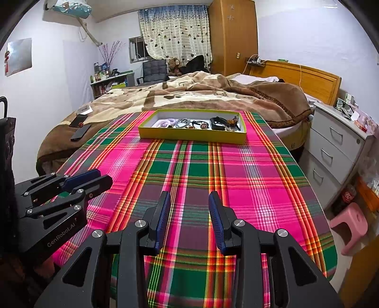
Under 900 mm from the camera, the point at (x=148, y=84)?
no
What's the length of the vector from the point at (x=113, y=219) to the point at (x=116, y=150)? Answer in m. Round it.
approximately 0.20 m
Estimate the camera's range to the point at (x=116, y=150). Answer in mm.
approximately 342 mm
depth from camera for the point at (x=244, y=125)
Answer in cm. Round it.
approximately 36 cm
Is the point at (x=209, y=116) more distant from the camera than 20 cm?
yes
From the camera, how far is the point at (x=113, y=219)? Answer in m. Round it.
approximately 0.19 m
